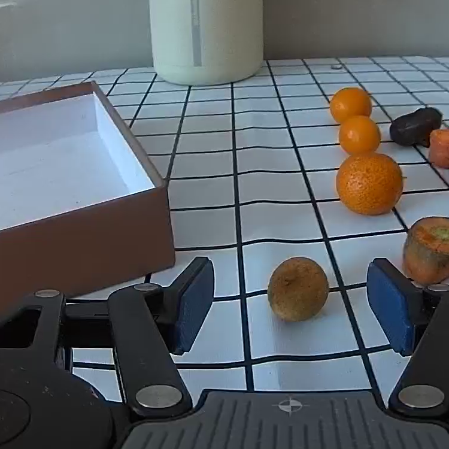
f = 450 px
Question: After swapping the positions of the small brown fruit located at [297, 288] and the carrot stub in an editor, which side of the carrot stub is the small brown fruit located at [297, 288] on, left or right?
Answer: right

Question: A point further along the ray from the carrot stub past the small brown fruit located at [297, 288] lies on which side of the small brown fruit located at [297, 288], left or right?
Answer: left

